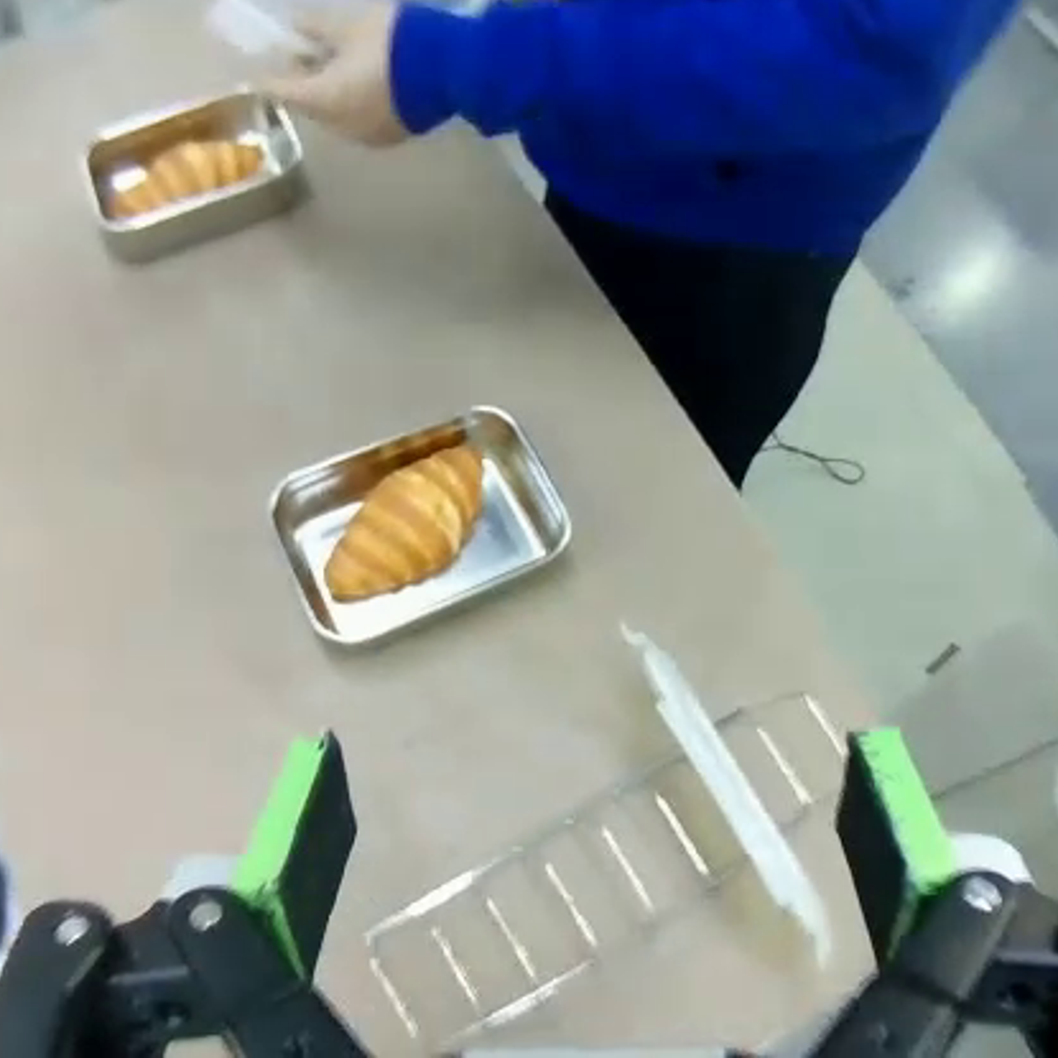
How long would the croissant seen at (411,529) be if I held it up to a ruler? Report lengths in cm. 11.5 centimetres.
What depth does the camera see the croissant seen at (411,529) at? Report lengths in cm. 61.6 centimetres.
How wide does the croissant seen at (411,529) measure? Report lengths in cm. 7.5 centimetres.
